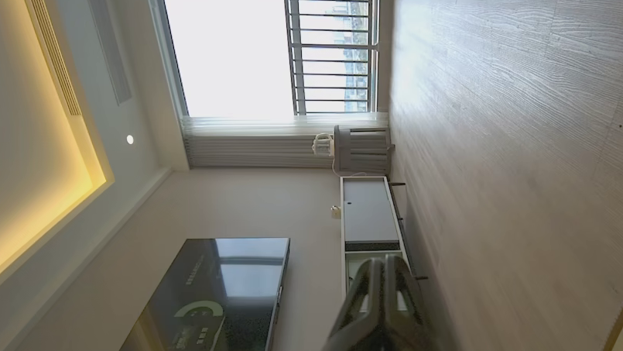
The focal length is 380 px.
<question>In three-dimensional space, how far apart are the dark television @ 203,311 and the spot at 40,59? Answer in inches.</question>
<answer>Looks like 90.6 inches.</answer>
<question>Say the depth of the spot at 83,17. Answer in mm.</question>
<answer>The spot at 83,17 sits about 3612 millimetres away.</answer>
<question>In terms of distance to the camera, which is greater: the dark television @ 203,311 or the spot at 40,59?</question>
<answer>The spot at 40,59 is deeper.</answer>
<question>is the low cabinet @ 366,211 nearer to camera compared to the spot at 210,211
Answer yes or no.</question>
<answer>Yes</answer>
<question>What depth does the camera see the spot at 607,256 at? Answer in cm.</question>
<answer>Somewhere near 61.0 centimetres.</answer>
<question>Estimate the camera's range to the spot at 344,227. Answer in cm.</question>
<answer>It's about 223.7 centimetres away.</answer>
